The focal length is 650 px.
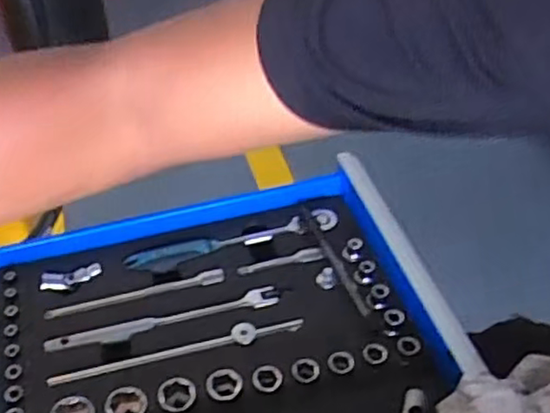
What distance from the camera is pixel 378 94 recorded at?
28.3cm

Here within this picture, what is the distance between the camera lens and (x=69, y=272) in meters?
0.543

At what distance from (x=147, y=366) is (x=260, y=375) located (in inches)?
3.43

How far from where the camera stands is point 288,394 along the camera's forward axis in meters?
0.454

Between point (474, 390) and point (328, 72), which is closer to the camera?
point (328, 72)

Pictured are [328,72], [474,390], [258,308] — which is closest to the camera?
[328,72]

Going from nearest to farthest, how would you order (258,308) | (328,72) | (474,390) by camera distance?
(328,72)
(474,390)
(258,308)

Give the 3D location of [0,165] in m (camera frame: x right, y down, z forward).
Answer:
(-0.143, -0.022, 0.328)

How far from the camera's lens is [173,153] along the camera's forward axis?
0.361 metres

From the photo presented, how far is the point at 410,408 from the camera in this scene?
455 mm

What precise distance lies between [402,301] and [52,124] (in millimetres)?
299

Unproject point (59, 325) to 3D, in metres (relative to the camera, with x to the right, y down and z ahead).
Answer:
(-0.173, 0.096, 0.505)

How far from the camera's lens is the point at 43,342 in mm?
491

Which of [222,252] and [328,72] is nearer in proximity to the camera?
[328,72]

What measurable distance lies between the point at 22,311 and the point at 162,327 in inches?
4.59

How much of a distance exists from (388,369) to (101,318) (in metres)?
0.227

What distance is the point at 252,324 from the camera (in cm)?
50.3

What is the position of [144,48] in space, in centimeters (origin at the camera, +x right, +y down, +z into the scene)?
(-6.6, -8.0, 32.9)

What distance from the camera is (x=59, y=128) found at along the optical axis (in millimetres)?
329

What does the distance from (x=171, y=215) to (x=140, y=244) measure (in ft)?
0.122

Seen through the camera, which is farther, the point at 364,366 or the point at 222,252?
the point at 222,252

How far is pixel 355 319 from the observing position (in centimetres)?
50.6

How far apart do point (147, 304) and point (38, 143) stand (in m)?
0.224
